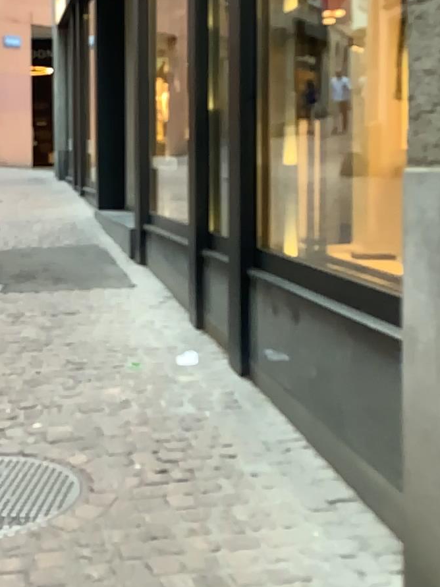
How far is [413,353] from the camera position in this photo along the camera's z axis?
2653 millimetres

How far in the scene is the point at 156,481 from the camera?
357 cm

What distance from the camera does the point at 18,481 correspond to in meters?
3.57

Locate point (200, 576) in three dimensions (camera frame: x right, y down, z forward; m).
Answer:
(-0.05, 0.76, 2.89)

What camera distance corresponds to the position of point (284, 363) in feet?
13.9

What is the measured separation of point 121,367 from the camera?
4983 millimetres

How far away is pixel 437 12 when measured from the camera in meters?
2.40

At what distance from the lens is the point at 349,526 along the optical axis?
3218 mm

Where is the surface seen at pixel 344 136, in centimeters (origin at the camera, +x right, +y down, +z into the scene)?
(59, -75, 498)

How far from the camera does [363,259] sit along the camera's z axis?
493cm

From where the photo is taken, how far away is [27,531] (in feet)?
10.4
